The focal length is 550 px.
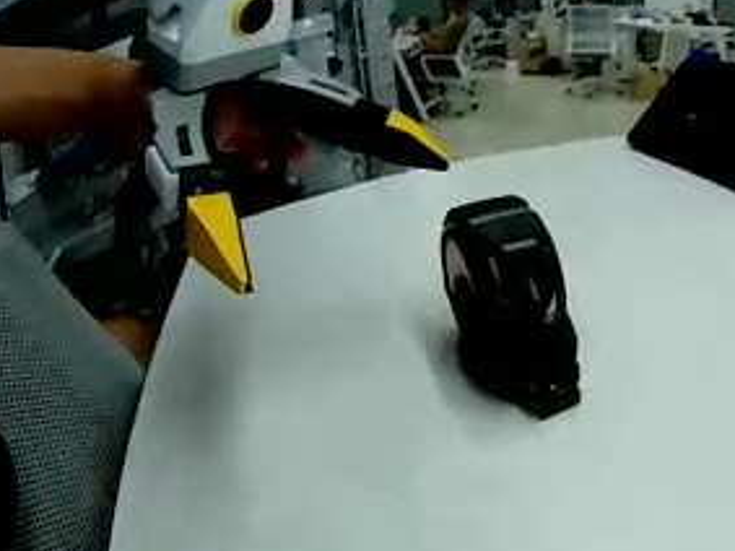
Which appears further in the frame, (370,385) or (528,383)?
(370,385)

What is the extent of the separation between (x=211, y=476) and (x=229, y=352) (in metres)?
0.12

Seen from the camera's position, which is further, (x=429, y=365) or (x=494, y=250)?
(x=429, y=365)

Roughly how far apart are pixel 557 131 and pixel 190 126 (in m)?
3.28

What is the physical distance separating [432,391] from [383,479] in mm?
63

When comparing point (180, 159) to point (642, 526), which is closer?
point (642, 526)

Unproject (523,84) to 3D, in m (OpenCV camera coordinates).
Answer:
(1.298, -1.749, 4.635)

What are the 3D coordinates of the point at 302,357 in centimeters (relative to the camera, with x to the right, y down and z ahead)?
(-4.3, 5.0, 34.9)

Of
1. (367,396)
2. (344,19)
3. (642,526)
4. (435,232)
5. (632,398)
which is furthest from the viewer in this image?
(344,19)

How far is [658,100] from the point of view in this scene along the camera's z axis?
58.2 cm

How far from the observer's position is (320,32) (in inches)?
44.37

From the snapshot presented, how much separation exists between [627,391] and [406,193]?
37.7 centimetres

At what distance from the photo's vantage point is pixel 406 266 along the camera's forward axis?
42.8 centimetres

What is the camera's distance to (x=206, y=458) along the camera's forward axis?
283 millimetres

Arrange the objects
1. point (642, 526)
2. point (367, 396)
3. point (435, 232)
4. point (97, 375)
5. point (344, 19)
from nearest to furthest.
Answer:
point (642, 526) → point (367, 396) → point (97, 375) → point (435, 232) → point (344, 19)

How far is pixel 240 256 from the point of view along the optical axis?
235mm

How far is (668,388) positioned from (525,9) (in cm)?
594.9

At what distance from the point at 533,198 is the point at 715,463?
1.132 ft

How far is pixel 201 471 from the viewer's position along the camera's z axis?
275 millimetres

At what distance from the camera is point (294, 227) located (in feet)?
1.86

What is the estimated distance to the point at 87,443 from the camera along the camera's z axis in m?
0.31

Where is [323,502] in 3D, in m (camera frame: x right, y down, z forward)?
(-0.025, 0.100, 0.235)

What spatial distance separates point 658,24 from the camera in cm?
399.9
